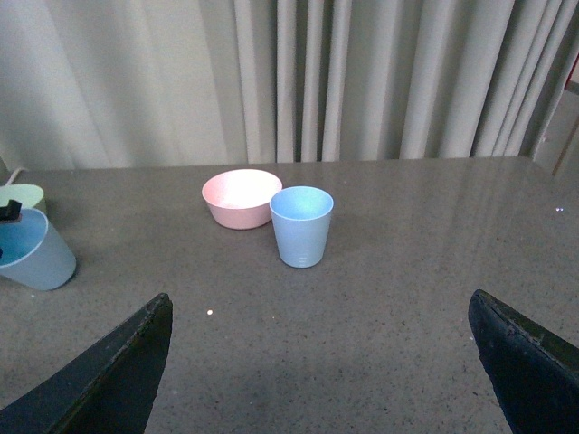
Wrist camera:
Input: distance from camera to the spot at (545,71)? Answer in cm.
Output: 60.9 cm, roughly.
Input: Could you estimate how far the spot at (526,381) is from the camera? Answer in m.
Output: Roughly 0.078 m from the viewpoint.
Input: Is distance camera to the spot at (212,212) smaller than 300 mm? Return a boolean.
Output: false
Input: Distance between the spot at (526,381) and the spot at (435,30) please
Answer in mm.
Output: Approximately 643 mm.
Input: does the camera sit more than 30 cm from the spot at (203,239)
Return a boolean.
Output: true
